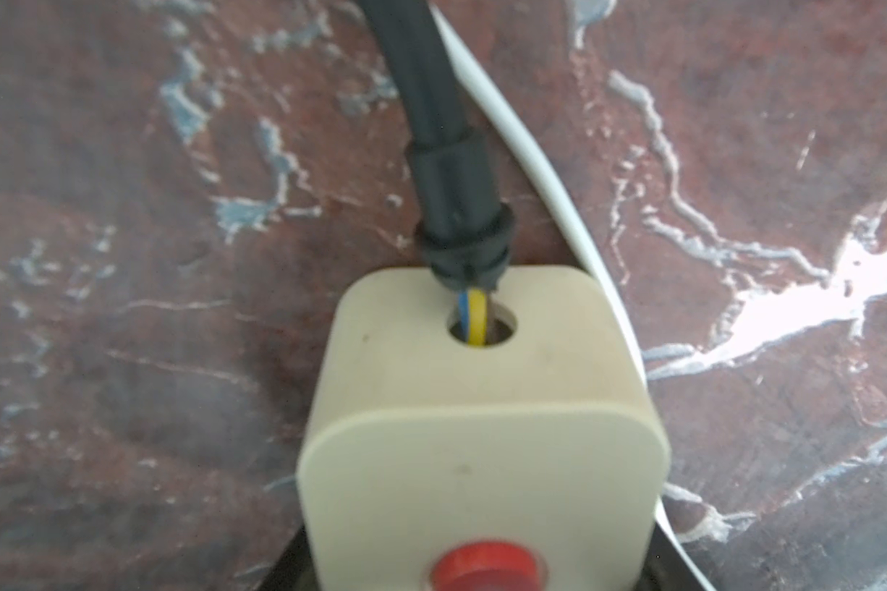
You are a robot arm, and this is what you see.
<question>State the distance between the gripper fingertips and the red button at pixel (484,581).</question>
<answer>3.0cm</answer>
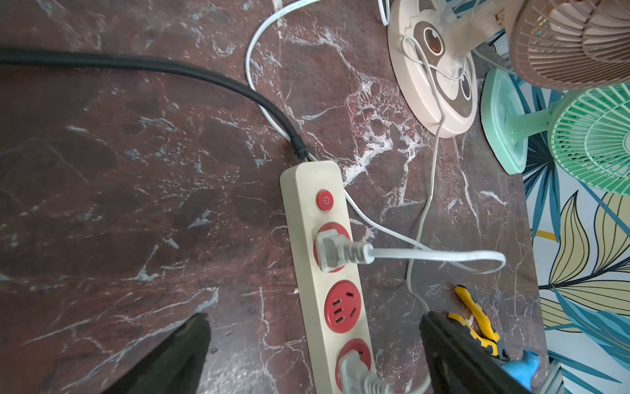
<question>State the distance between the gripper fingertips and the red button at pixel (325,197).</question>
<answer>9.8cm</answer>
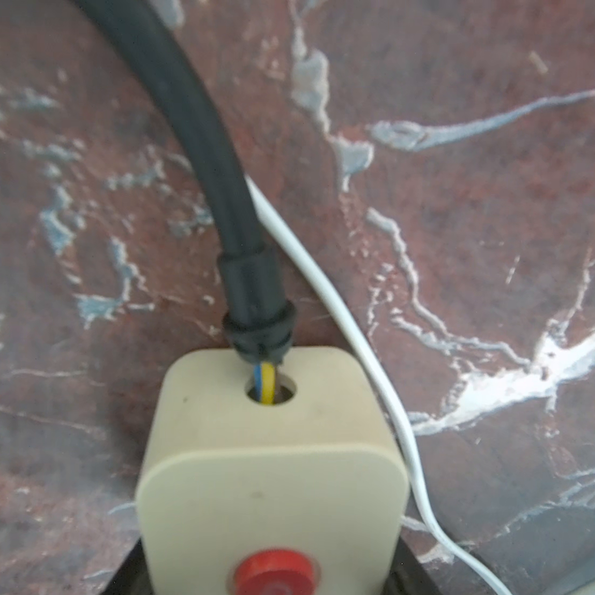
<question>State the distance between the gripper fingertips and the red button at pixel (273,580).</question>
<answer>3.0cm</answer>
